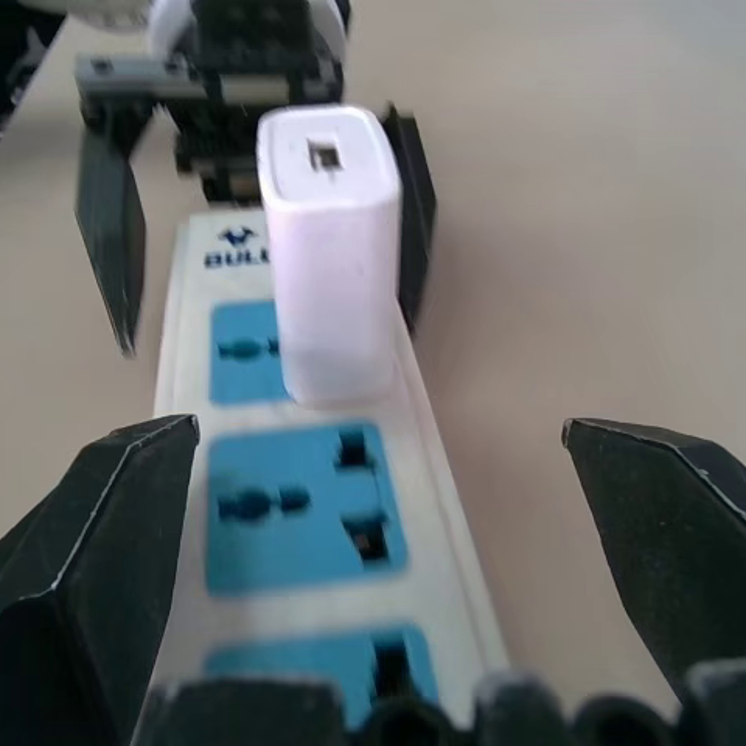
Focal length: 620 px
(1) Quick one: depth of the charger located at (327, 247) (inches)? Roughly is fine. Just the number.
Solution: 4
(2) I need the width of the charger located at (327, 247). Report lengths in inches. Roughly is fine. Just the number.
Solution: 1
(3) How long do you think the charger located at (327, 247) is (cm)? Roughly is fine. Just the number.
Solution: 6
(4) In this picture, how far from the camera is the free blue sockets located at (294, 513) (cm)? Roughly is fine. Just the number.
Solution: 11
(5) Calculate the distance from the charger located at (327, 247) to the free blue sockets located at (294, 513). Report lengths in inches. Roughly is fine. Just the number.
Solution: 2
